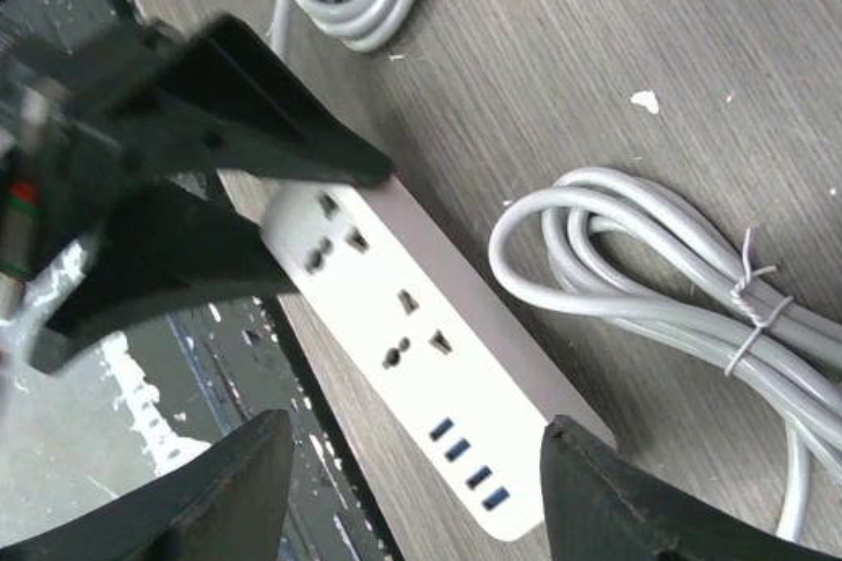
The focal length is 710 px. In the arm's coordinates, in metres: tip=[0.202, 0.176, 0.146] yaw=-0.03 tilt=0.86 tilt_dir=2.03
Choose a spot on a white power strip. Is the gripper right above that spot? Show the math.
White power strip: at (460, 371)
Spot straight below the gripper: (590, 343)
Error right in the picture: about -0.035 m
Error up in the picture: about -0.007 m
Picture right, in the arm's axes = (cos(yaw), sin(yaw)) = (cos(-0.03), sin(-0.03)) = (1.000, -0.030)
Picture up, in the arm's axes = (-sin(yaw), cos(yaw)) = (0.030, 1.000)
Move = error right * picture right + error up * picture up = -0.035 * (1.000, -0.030) + (-0.007) * (0.030, 1.000) = (-0.035, -0.006) m
Goal = tip + move = (0.202, 0.176) + (-0.035, -0.006) = (0.167, 0.170) m
Length of the move = sqrt((-0.035)^2 + (-0.006)^2) = 0.036 m
Lined up (within 0.02 m)? 0.036 >= 0.02, so no
